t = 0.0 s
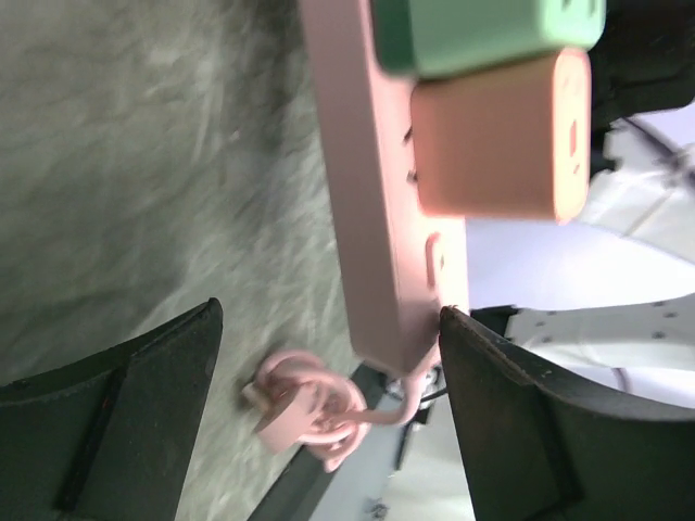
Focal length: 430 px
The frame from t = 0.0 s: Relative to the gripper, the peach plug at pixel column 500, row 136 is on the right.
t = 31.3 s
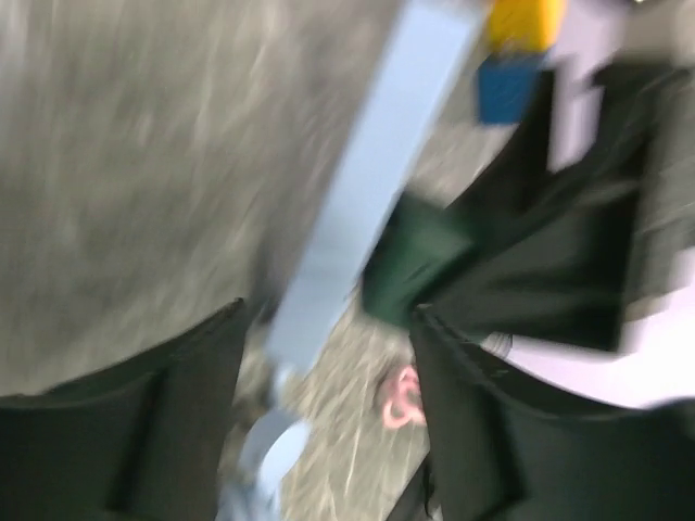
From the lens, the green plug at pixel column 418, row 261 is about 173 millimeters away.
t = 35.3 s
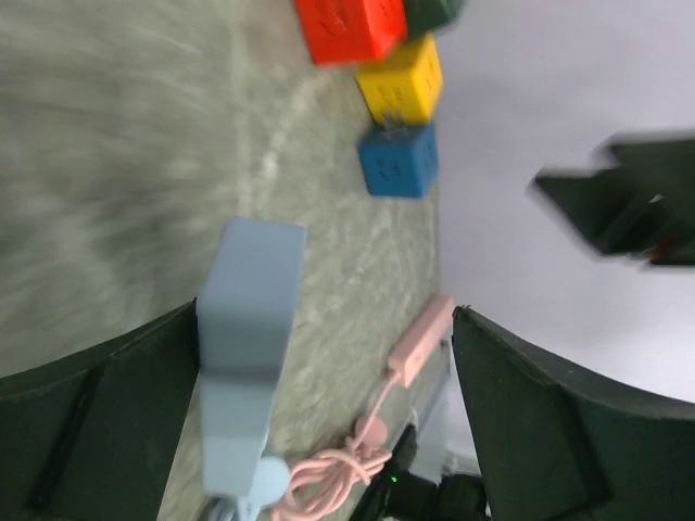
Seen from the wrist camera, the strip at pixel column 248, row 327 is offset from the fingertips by 21 millimeters to the left.
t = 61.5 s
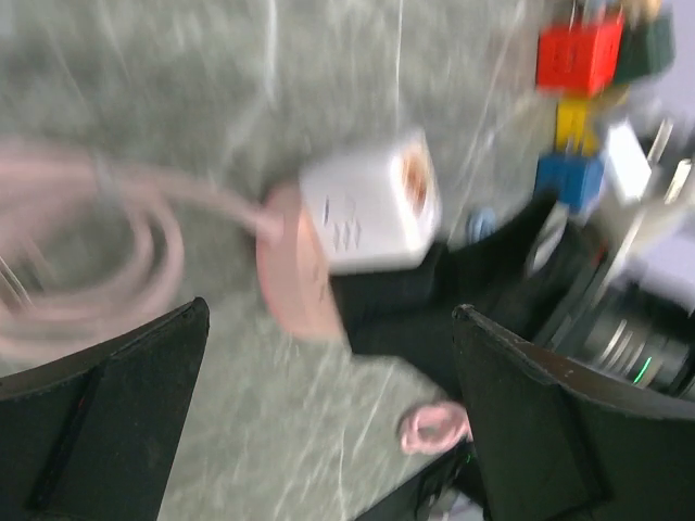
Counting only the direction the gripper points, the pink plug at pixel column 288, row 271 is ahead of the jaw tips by 64 millimeters.
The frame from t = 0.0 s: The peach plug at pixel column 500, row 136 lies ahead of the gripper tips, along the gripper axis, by 11 millimeters.
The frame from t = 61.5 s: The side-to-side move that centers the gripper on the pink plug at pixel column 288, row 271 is 27 millimeters to the left.
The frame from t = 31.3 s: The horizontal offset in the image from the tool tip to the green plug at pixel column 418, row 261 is 35 millimeters to the right.
